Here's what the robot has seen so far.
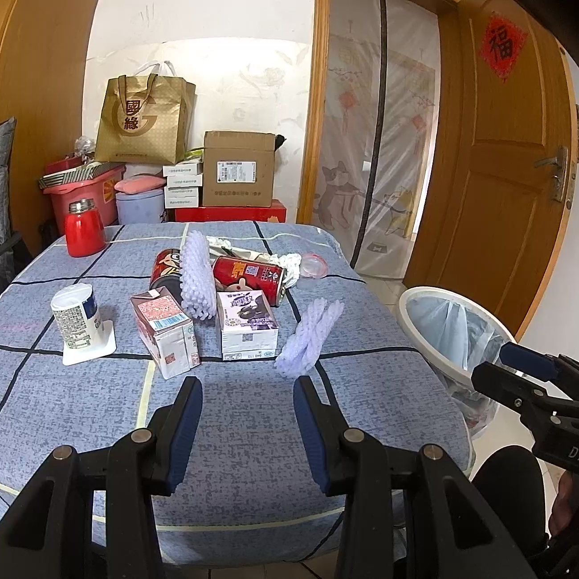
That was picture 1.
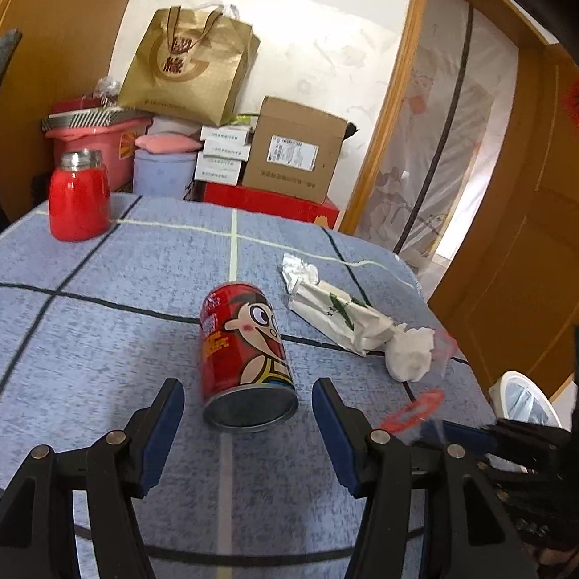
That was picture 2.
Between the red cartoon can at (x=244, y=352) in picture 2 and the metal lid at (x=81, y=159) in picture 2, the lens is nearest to the red cartoon can.
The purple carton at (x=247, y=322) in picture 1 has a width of 5.3 cm.
